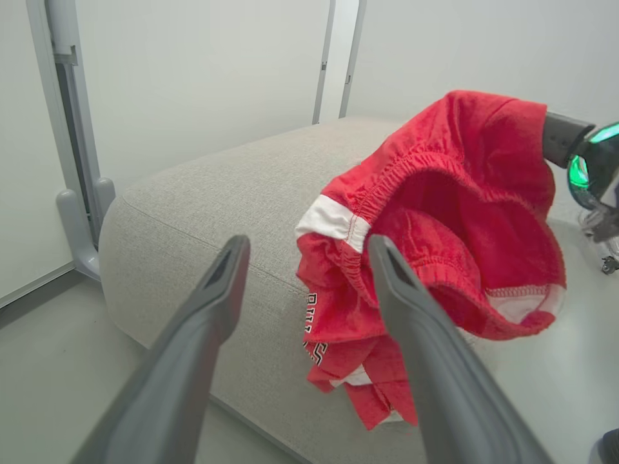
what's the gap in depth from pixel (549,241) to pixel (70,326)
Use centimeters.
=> 46.6
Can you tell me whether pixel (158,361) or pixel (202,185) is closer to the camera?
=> pixel (158,361)
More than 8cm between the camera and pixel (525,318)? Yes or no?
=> yes
